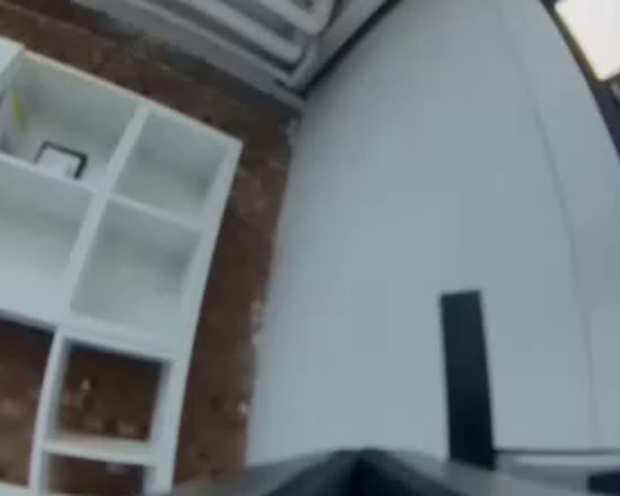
Camera distance of the surface at (263, 377), in metres?
Answer: Approximately 0.995 m.
The surface at (523, 189) from the surface at (383, 438), distance, in metres?
Answer: Approximately 0.480 m.
Depth of the surface at (218, 114) from the viewer, in metres?
Answer: Approximately 1.290 m.
How far is the surface at (182, 62) from where the picture was taken, in metres?
Answer: Approximately 1.263 m.
How far back from the lens is the surface at (523, 189), in metres?
Answer: Approximately 0.468 m.
